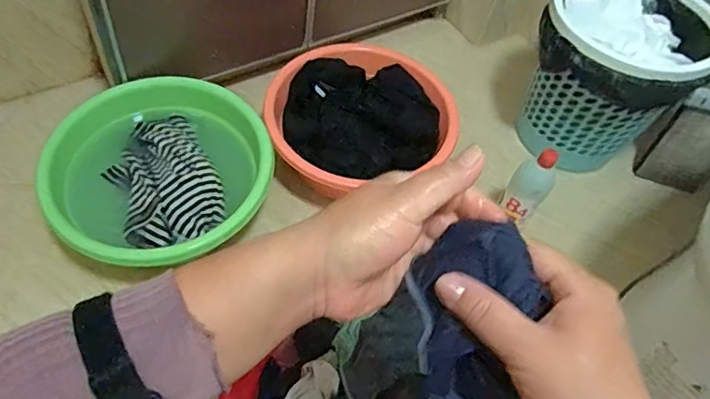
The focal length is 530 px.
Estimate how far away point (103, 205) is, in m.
0.86
